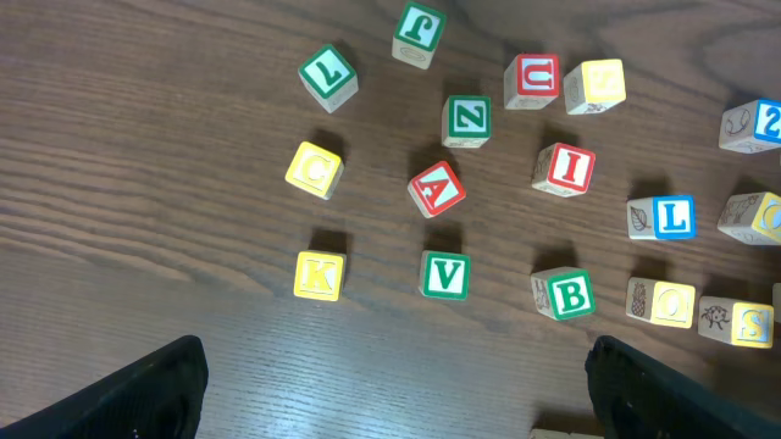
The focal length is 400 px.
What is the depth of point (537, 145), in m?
0.30
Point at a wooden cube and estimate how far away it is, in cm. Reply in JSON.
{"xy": [660, 300], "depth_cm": 27.4}
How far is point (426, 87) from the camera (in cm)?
30.4
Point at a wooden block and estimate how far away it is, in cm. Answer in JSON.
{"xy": [421, 23], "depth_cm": 27.6}
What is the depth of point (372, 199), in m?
0.30
